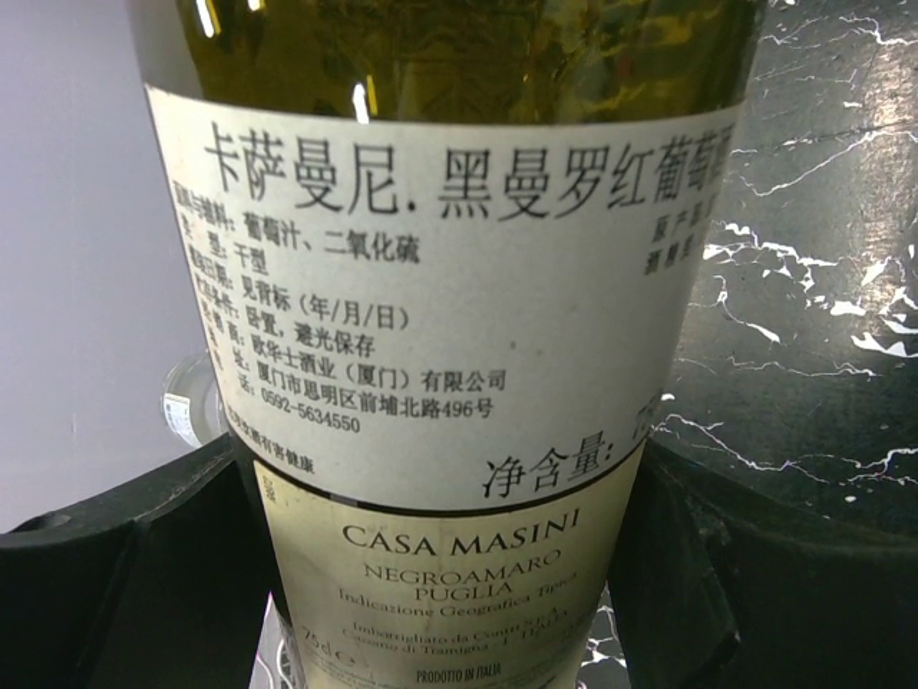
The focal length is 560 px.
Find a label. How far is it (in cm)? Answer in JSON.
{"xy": [441, 305], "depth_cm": 5.5}
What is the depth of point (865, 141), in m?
0.268
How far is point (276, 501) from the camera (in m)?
0.079
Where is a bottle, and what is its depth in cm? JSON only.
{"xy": [445, 201], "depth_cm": 4.9}
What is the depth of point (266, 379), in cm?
6.6
